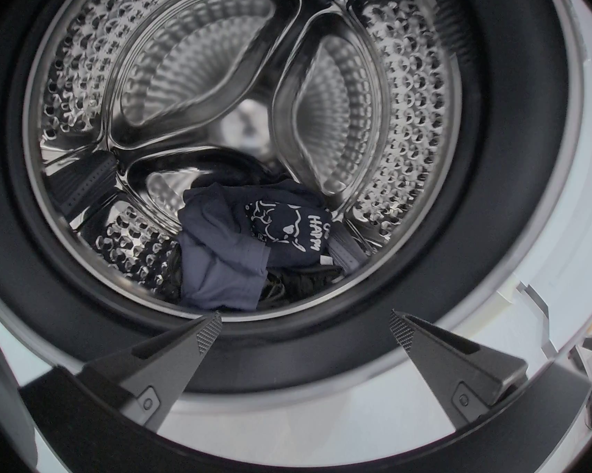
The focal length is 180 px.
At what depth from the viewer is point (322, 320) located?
0.16 meters

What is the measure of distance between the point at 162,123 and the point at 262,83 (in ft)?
0.52

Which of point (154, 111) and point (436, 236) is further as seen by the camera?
point (154, 111)

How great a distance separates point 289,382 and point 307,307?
71 millimetres

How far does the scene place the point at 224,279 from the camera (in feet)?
0.60

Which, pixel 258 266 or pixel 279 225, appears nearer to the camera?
pixel 258 266

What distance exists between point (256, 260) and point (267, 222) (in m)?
0.08

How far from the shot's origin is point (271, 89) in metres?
0.20

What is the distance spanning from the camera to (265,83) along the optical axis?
19.4 cm

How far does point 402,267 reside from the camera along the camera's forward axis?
13.4cm

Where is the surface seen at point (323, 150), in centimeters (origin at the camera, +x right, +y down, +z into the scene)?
(4.5, -14.2, 27.6)

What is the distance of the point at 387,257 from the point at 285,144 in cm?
21.6

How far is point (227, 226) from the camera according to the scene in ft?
0.66

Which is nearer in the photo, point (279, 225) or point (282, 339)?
point (282, 339)

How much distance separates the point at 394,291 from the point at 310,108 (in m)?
0.26

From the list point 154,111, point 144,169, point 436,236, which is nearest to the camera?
point 436,236

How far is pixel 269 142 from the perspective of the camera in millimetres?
252

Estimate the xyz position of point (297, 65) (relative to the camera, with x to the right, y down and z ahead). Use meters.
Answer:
(0.000, -0.234, 0.183)

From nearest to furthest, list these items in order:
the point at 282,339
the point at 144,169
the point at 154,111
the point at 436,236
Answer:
the point at 436,236
the point at 282,339
the point at 154,111
the point at 144,169

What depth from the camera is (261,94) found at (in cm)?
20.3

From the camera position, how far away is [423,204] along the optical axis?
12.9 cm

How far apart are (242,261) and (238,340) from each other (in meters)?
0.08

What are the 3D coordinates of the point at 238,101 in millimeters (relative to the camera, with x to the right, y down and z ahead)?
(-82, -186, 204)
